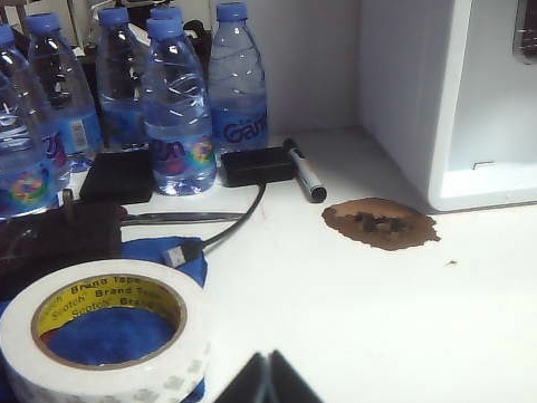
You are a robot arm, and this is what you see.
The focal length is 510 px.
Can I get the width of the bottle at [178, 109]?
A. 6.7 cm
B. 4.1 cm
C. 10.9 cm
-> A
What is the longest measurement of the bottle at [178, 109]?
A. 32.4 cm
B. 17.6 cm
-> B
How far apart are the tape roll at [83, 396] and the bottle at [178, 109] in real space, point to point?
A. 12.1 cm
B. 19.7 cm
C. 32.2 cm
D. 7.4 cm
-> C
